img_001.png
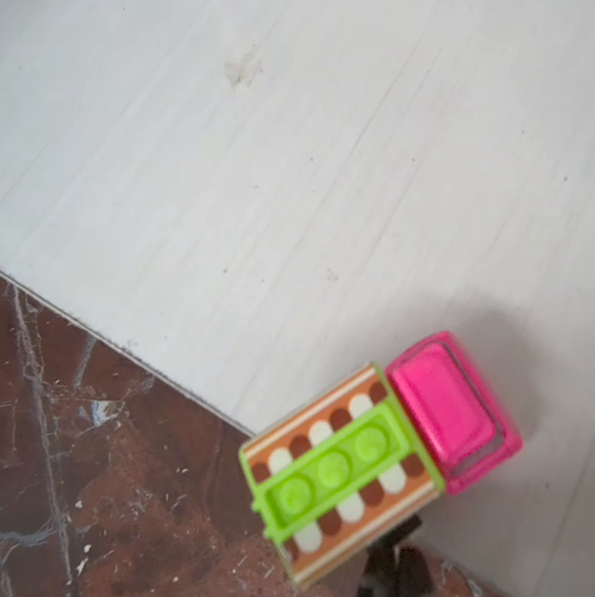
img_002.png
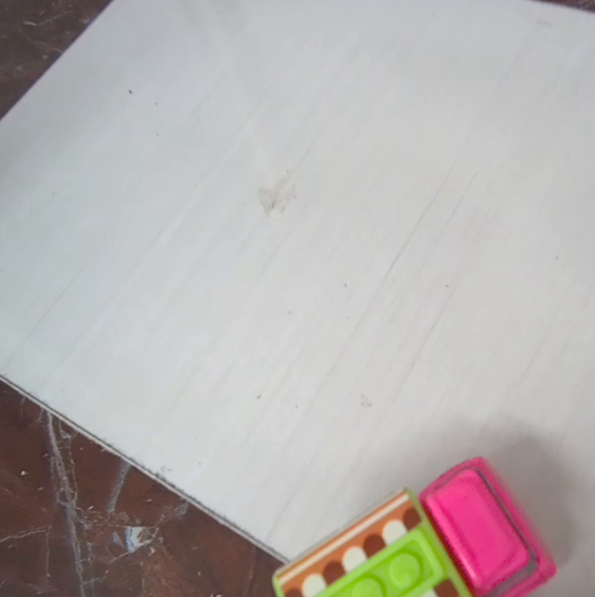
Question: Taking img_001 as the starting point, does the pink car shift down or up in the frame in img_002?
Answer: down

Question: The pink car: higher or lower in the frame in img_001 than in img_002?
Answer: higher

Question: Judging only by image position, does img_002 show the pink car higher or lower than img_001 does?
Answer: lower

